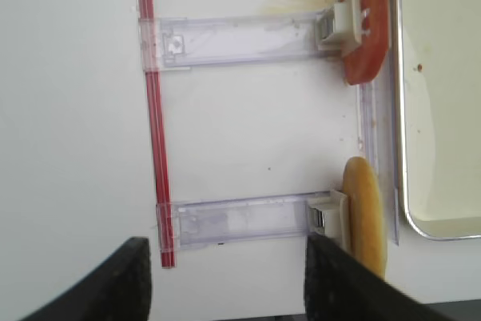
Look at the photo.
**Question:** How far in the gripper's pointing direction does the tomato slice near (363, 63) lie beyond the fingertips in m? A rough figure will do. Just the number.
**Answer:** 0.17

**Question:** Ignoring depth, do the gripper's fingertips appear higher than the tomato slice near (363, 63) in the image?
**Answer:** no

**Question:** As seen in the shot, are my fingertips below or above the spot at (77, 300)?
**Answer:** above

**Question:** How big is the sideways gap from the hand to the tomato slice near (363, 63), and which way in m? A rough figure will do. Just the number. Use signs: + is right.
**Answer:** +0.09

